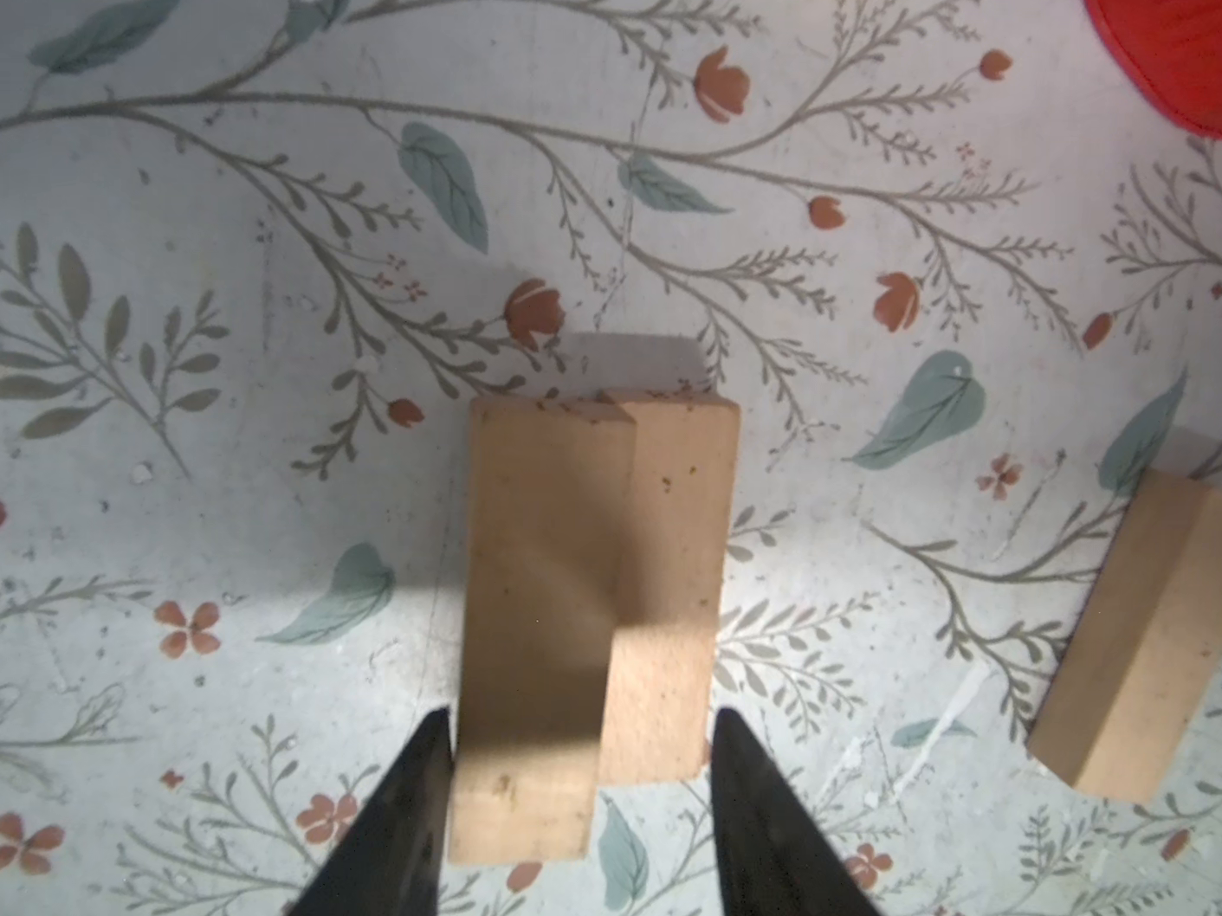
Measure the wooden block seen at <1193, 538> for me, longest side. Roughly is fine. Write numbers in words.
Seventy-four millimetres
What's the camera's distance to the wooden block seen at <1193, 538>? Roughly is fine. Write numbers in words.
One hundred thirty-three millimetres
